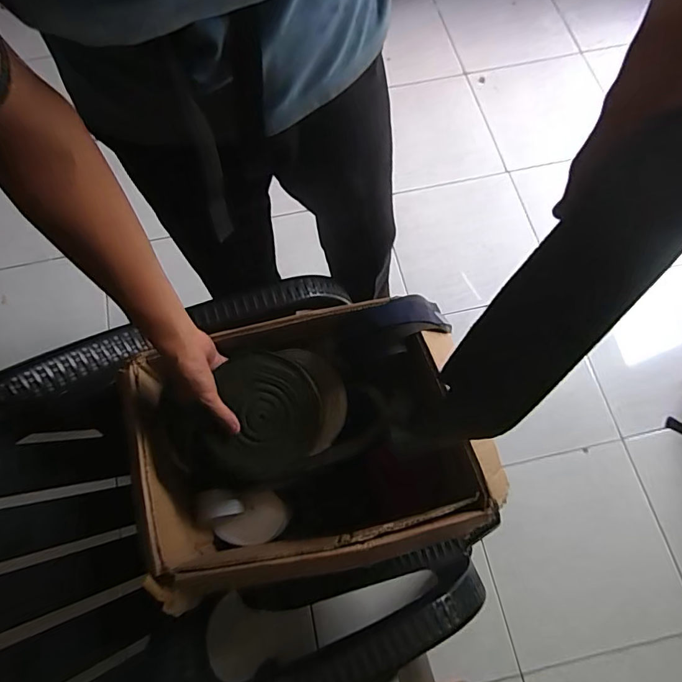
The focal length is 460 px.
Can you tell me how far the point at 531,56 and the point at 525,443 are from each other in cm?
127.2

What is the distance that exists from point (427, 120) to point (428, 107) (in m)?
0.041

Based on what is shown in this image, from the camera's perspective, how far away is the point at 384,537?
0.525 m

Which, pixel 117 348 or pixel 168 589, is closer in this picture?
pixel 168 589

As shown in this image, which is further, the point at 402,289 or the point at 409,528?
the point at 402,289

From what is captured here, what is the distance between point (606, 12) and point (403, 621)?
1.941 metres

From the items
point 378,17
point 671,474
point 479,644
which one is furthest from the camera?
point 671,474

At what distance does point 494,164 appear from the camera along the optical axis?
144.1 cm

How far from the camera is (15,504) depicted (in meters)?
0.525

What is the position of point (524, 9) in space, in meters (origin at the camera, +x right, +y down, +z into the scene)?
(0.632, -1.151, 1.616)

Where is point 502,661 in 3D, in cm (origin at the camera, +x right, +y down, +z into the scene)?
(33.1, 66.4, 98.6)

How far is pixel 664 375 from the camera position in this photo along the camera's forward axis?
1198mm

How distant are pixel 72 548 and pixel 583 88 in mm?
1772

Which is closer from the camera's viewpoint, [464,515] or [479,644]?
[464,515]

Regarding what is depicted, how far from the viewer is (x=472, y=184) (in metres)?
1.399

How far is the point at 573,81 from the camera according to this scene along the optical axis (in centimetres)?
150.1

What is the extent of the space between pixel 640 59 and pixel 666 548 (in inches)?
47.42

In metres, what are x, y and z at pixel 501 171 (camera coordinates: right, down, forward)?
(0.481, -0.514, 1.413)

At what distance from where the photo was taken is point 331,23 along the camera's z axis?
16.60 inches

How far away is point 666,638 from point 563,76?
5.108 feet

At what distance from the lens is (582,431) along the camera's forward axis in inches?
45.50

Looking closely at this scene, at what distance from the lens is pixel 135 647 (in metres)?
0.555

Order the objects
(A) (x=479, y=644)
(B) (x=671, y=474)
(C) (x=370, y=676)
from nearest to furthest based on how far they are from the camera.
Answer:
(C) (x=370, y=676) → (A) (x=479, y=644) → (B) (x=671, y=474)
